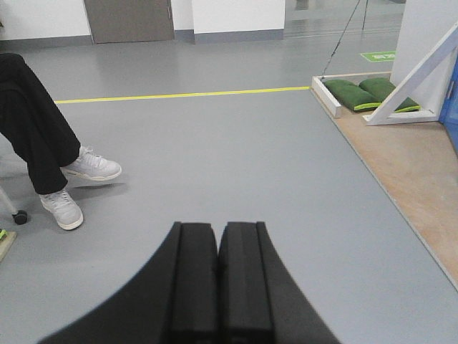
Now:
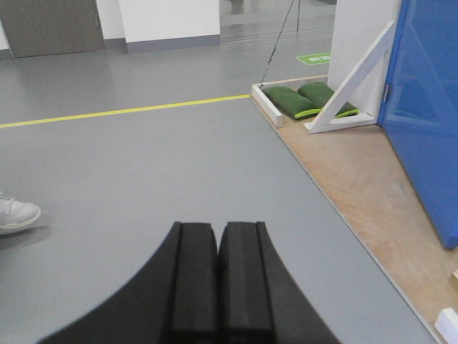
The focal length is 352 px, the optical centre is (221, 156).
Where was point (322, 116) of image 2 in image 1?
[381, 109]
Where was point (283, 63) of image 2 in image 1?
[346, 59]
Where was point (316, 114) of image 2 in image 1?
[376, 107]
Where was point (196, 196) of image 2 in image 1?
[254, 171]
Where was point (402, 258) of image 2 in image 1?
[449, 241]
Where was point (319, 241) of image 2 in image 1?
[368, 219]
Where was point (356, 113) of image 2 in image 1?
[418, 109]
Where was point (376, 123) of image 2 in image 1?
[437, 120]
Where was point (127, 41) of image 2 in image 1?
[195, 32]
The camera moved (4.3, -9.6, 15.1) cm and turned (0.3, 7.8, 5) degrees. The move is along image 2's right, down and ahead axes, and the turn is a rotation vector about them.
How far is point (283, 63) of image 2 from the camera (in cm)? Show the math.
Match in image 1: (346, 59)
Lens distortion: small
With the camera's turn undone = (346, 59) rotated by (-0.3, -7.8, -5) degrees = (286, 56)
Shift in y = 56 - 63 = -7 px, too small to triangulate
Estimated depth: about 303.1 cm
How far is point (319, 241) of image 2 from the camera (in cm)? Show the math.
Match in image 1: (368, 219)
Lens distortion: small
With the camera's turn undone = (368, 219) rotated by (-0.3, -7.8, -5) degrees = (319, 208)
Shift in y = 208 - 241 = -33 px
Pixels from centre = 208 - 156 = 52 px
Depth = (focal length * move down - pixels from centre * move ahead) / shift = (352 * (-9.6) - 52 * 15.1) / (-33) = (-3379.2 - 785.2) / (-33) = -4164.4 / (-33) = 126.2 cm
